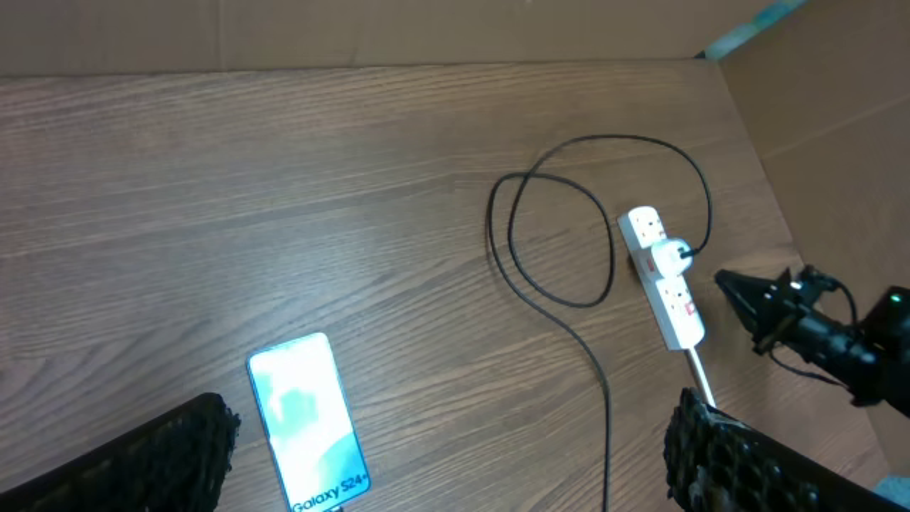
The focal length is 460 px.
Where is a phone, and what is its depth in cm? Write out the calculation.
Pixel: (317, 454)
Opposite edges: (268, 438), (348, 413)
Span in the image = √((348 - 268)² + (438 - 413)²) = 84 px
Actual span ≈ 7.4 cm
Depth = focal length × actual span / span in the image = 460 × 7.4 / 84 = 40.5 cm
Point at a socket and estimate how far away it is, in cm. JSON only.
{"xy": [668, 293], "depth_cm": 65.3}
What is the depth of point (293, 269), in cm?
47.4
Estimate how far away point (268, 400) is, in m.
0.43
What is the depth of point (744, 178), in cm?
85.1
